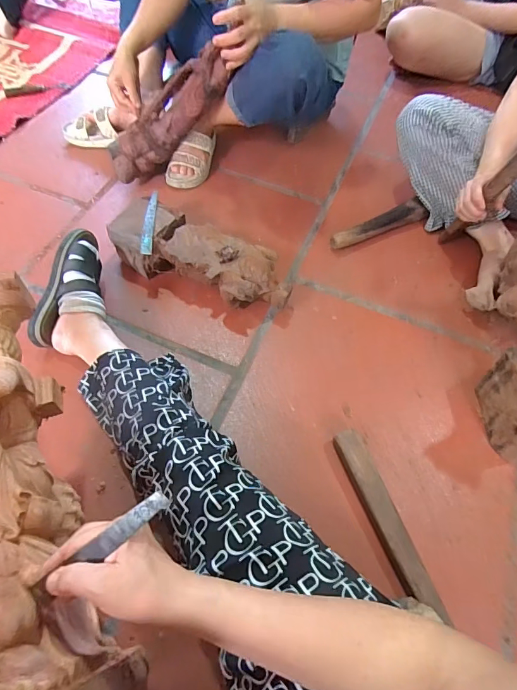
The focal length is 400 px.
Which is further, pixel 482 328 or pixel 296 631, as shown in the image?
pixel 482 328

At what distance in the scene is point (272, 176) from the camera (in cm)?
104.4

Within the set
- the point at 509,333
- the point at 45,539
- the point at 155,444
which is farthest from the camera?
the point at 509,333

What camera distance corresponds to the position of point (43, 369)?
0.726 meters

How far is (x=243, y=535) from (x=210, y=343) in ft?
1.360

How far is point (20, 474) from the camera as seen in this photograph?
16.34 inches

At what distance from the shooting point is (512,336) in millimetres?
820

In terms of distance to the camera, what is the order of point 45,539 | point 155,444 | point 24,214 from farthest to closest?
point 24,214 > point 155,444 > point 45,539

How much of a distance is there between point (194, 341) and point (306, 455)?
0.308 m

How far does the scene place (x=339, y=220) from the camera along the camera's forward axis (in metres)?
0.960

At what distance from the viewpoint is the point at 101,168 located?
3.372ft

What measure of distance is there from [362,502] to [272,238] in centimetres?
60.3

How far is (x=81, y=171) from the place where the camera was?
101.4cm

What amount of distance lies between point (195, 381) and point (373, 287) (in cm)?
43.2

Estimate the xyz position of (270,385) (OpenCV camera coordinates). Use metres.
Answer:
(0.022, 0.075, 0.757)

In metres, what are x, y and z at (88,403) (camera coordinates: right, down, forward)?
(-0.294, 0.101, 0.695)

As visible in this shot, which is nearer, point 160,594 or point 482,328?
point 160,594

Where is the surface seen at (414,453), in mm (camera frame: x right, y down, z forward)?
(270, 187, 694)

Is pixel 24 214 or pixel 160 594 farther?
pixel 24 214

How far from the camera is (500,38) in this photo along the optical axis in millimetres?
1214

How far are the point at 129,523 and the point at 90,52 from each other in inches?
59.89

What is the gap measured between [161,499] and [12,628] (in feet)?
0.462

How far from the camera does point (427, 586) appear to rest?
572mm
